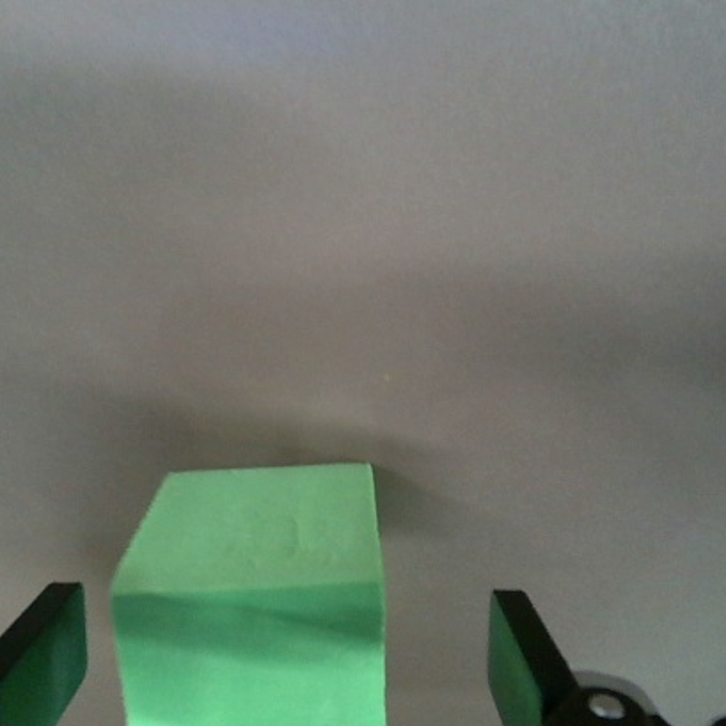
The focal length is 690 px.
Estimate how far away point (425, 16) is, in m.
0.149
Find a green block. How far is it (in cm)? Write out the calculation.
Location: (249, 590)
Opposite edges: (116, 626), (384, 622)
Size in the image = √((384 − 116)² + (626 − 622)²) = 268 px
True size ≈ 5.6 cm
Depth = focal length × true size ÷ size in the image = 690 × 5.6 ÷ 268 = 14.4 cm
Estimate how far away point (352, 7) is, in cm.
14.9
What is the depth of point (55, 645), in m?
0.134
